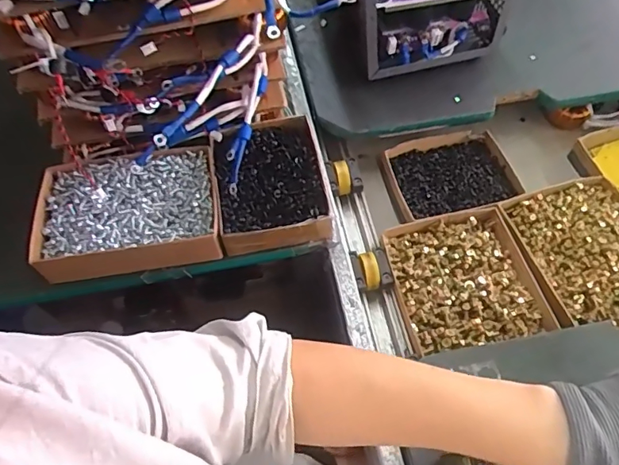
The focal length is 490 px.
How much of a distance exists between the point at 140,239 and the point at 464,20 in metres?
0.55

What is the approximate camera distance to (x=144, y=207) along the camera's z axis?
23.37 inches

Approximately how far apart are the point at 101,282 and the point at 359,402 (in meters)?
0.38

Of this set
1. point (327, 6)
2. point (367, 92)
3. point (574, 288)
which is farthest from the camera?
point (367, 92)

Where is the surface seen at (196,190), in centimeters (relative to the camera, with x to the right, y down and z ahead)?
(-13.8, -5.2, 60.0)

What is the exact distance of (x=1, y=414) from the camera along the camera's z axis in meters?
0.24

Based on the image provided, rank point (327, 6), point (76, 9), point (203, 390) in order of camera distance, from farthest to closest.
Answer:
point (76, 9), point (327, 6), point (203, 390)

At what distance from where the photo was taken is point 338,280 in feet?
1.88

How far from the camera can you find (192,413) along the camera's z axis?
328 millimetres

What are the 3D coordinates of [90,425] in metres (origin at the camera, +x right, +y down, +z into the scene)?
(-0.117, 0.103, 0.261)

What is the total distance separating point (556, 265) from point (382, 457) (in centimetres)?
32.8

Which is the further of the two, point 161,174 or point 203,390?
point 161,174

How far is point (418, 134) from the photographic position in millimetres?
724

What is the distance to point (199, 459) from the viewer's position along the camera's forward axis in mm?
310

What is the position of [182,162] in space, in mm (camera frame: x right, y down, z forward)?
(-162, -89, 622)

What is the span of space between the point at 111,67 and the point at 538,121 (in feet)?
2.11

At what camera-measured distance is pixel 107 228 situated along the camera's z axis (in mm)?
571

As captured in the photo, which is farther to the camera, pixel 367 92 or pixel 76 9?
pixel 367 92

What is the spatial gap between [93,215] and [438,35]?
0.53 m

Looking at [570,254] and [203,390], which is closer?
[203,390]

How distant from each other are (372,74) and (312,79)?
97mm

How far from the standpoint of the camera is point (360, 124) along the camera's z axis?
2.255 feet

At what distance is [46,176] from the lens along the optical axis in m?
0.61
